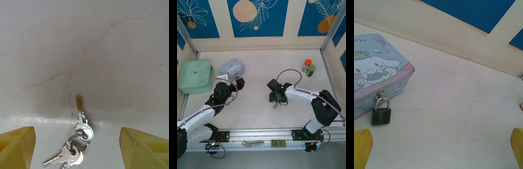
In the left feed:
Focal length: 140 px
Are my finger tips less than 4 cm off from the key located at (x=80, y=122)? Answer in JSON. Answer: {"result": true}
